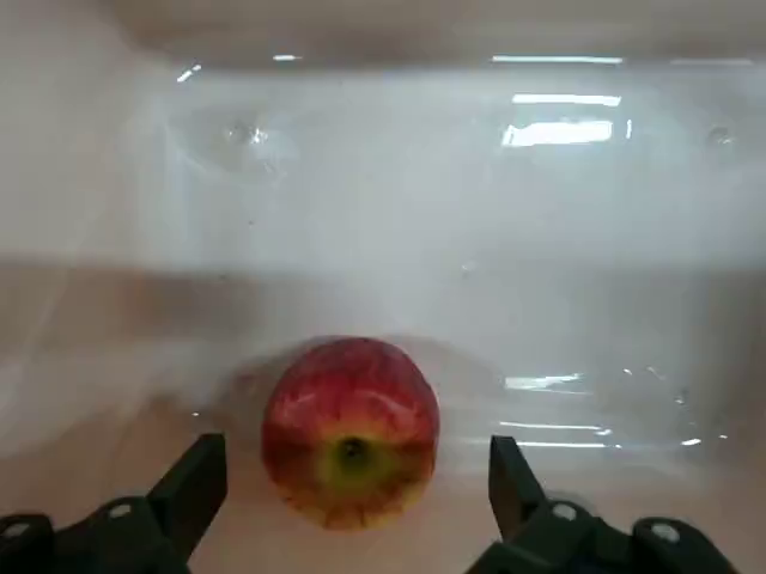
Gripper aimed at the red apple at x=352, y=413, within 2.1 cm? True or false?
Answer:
true
